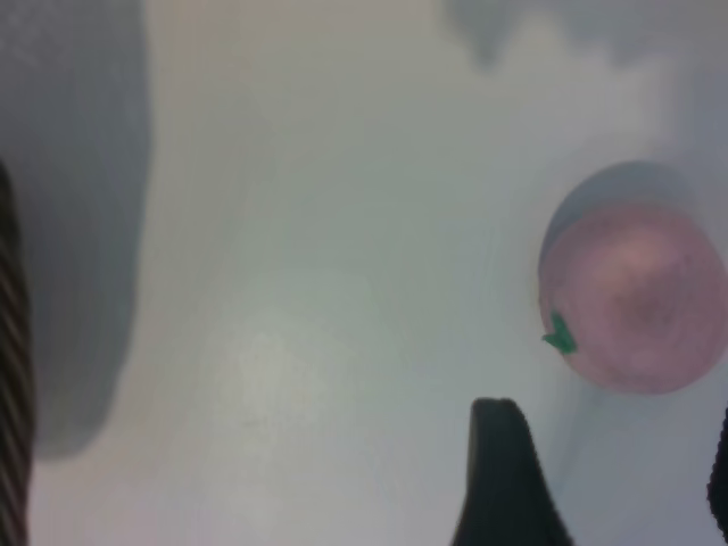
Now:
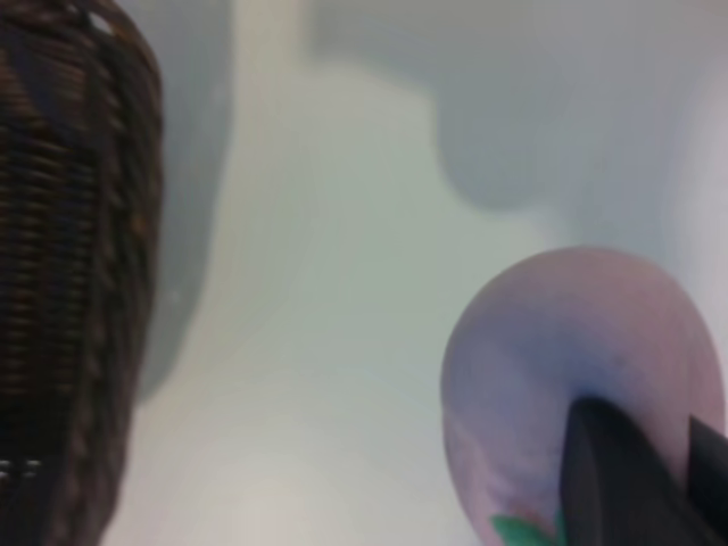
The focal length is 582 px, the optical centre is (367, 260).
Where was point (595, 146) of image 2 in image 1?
out of view
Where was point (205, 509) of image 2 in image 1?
[348, 461]
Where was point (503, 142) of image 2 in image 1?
out of view
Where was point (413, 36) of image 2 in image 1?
out of view
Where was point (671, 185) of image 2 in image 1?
out of view
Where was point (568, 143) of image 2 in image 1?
out of view
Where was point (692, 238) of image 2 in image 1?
out of view
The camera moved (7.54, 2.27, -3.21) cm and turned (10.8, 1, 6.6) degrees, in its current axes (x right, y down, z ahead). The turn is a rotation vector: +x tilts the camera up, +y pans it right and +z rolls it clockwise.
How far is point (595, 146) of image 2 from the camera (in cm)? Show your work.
Match in image 1: out of view, so can't triangulate
Depth by eye ≈ 28.4 cm
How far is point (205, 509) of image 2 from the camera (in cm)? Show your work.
Match in image 1: (348, 461)
Lens distortion: small
With the camera's turn undone = (348, 461) rotated by (-10.8, -1, -6.6) degrees = (368, 595)
Disparity in x = 368 - 205 = 163 px
Pixels from centre = 368 - 367 = 1 px
Depth = (focal length × move right - pixels from centre × move ahead) / disparity = (582 × 7.54 - 1 × (-3.21)) / 163 = (4388.28 - (-3.21)) / 163 = 4391.49 / 163 = 26.9 cm
